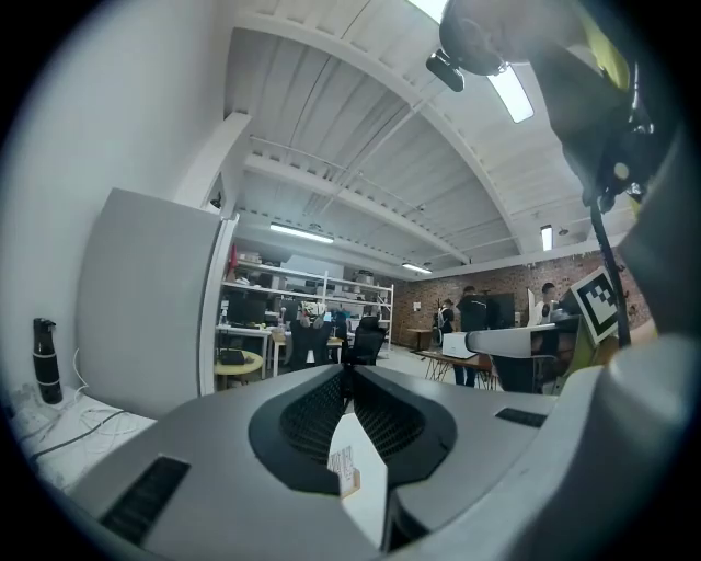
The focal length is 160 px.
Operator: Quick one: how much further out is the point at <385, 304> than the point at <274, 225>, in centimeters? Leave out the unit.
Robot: 173
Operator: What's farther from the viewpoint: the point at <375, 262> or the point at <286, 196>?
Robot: point at <375, 262>
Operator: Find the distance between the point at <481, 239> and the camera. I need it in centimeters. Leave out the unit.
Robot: 306
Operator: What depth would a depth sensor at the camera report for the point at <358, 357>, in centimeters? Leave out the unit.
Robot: 160
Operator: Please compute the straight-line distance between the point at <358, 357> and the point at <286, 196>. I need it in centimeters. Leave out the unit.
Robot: 263
